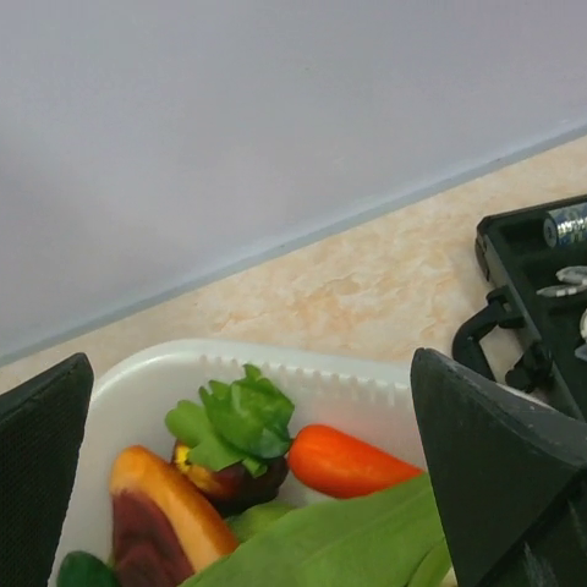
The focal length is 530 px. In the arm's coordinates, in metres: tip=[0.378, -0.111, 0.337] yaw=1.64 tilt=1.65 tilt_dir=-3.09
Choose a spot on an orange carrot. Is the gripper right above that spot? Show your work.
Orange carrot: pixel (338, 464)
Going straight down, the gripper lands at: (338, 549)
Error right in the picture ≈ -0.003 m
Error up in the picture ≈ 0.074 m
Picture right, in the arm's axes = (cos(yaw), sin(yaw)) = (cos(1.64), sin(1.64)) = (-0.069, 0.998)
Picture up, in the arm's axes = (-sin(yaw), cos(yaw)) = (-0.998, -0.069)
Move = error right * picture right + error up * picture up = -0.003 * (-0.069, 0.998) + 0.074 * (-0.998, -0.069) = (-0.074, -0.008) m
New position = tip + move = (0.378, -0.111) + (-0.074, -0.008) = (0.304, -0.119) m
Length of the move = sqrt((-0.074)^2 + (-0.008)^2) = 0.074 m
Lined up (within 0.02 m)? 0.074 >= 0.02, so no
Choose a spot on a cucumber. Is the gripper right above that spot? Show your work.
Cucumber: pixel (82, 563)
Going straight down, the gripper lands at: (338, 549)
Error right in the picture ≈ -0.180 m
Error up in the picture ≈ 0.027 m (measured parallel to the ground, though from here the point appears below the landing spot)
Picture right, in the arm's axes = (cos(yaw), sin(yaw)) = (cos(1.64), sin(1.64)) = (-0.069, 0.998)
Picture up, in the arm's axes = (-sin(yaw), cos(yaw)) = (-0.998, -0.069)
Move = error right * picture right + error up * picture up = -0.180 * (-0.069, 0.998) + 0.027 * (-0.998, -0.069) = (-0.015, -0.182) m
New position = tip + move = (0.378, -0.111) + (-0.015, -0.182) = (0.363, -0.293) m
Length of the move = sqrt((-0.015)^2 + (-0.182)^2) = 0.183 m
Lined up (within 0.02 m)? 0.183 >= 0.02, so no
